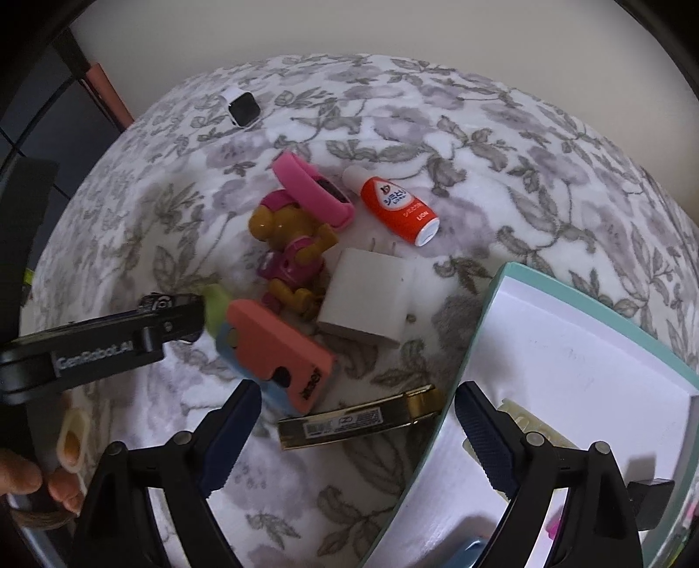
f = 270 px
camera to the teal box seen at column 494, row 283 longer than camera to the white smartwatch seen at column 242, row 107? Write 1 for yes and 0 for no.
0

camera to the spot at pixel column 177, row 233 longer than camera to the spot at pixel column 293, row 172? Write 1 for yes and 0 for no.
1

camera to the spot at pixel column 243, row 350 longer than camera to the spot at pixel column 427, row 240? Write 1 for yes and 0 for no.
0

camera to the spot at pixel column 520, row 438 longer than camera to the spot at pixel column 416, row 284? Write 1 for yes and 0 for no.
0

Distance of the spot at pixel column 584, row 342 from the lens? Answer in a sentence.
I'd estimate 12.4 cm.

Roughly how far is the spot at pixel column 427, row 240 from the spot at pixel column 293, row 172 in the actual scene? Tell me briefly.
Straight line: 9.0 cm.

